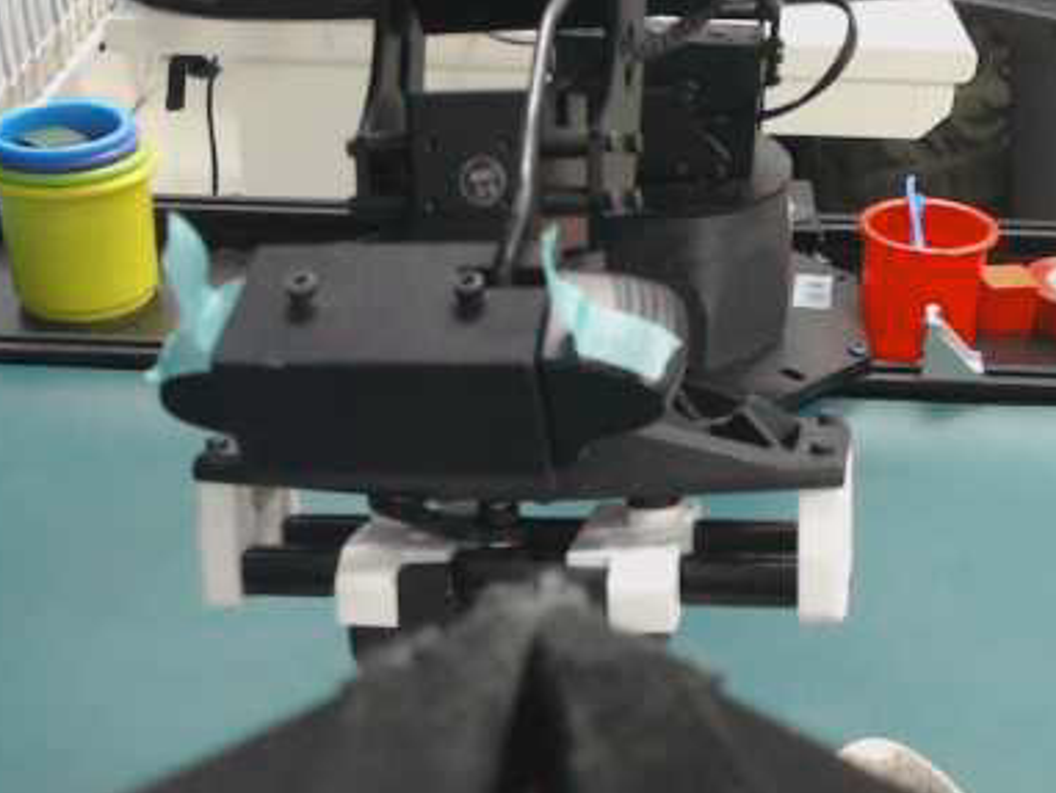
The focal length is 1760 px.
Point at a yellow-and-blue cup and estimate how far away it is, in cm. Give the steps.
Pixel: (70, 205)
Endpoints: (1, 224), (154, 199)
Size in pixels = sqrt((154 - 1)^2 + (224 - 199)^2) = 155 px
Real size ≈ 7.2 cm
Depth = focal length * real size / size in pixels = 1760 * 7.2 / 155 = 81.8 cm
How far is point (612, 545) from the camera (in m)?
0.347
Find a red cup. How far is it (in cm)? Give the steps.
Pixel: (930, 269)
Endpoints: (863, 280), (979, 280)
Size in pixels = 979 - 863 = 116 px
Real size ≈ 5.2 cm
Depth = focal length * real size / size in pixels = 1760 * 5.2 / 116 = 78.9 cm
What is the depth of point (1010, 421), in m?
0.754
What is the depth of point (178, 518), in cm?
69.5
